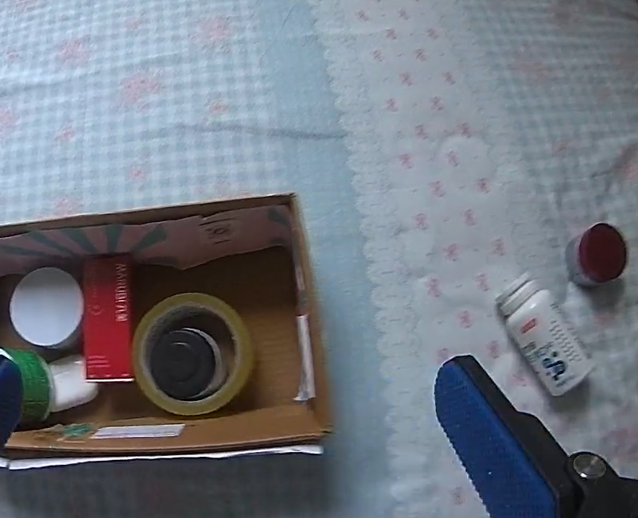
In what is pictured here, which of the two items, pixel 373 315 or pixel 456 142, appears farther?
pixel 456 142

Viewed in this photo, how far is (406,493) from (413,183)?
27.3 cm

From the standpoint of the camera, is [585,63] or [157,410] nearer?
[157,410]

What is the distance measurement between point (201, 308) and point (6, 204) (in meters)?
0.251

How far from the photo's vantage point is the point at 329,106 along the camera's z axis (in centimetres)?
46.2

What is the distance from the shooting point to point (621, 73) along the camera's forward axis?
49.2 centimetres

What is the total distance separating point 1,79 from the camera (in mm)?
463

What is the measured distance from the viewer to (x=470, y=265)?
0.430 meters

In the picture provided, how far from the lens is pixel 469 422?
103 millimetres

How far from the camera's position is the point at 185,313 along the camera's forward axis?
0.374 metres

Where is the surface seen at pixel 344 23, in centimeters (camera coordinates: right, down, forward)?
(3.6, -25.5, 49.1)

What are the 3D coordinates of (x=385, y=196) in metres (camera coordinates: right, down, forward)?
(0.062, -0.056, 0.443)

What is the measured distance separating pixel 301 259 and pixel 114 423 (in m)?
0.197

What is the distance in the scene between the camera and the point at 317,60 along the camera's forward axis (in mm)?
476

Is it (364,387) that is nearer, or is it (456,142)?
(364,387)

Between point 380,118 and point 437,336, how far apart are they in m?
0.212

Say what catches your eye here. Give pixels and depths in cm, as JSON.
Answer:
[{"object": "cardboard box", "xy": [325, 414], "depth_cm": 30.0}, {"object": "yellow tape roll", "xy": [198, 352], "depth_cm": 35.3}, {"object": "white pill bottle", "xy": [542, 335], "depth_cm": 37.4}, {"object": "small red-capped jar", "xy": [597, 253], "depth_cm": 39.6}, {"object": "red carton", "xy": [110, 319], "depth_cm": 36.2}, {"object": "white-lidded jar", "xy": [44, 309], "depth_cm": 35.7}]

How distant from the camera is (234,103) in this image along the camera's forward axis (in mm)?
459
